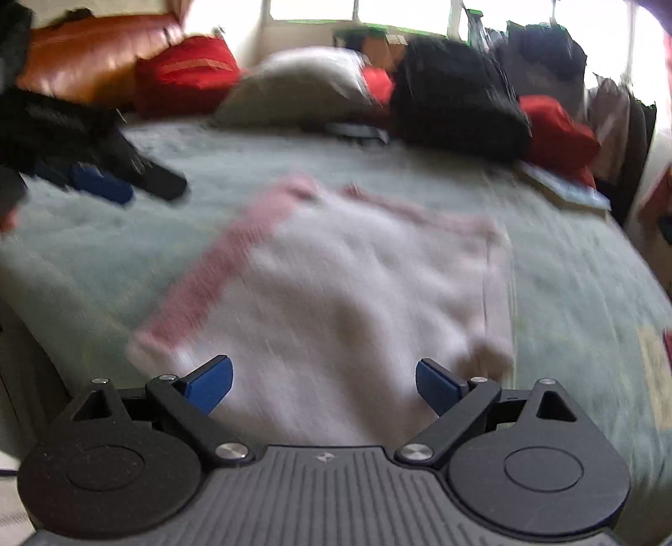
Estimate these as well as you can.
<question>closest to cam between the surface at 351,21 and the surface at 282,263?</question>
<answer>the surface at 282,263</answer>
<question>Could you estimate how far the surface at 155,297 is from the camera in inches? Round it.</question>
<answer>9 inches</answer>
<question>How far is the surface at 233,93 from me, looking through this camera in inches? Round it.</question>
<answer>29 inches</answer>
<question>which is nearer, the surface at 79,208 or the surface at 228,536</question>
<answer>the surface at 228,536</answer>
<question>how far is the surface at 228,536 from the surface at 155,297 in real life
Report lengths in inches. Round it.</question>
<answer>9 inches</answer>
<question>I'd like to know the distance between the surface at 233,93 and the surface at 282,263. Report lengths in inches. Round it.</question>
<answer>32 inches</answer>
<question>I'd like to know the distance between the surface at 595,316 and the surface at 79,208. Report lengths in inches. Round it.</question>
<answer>27 inches</answer>
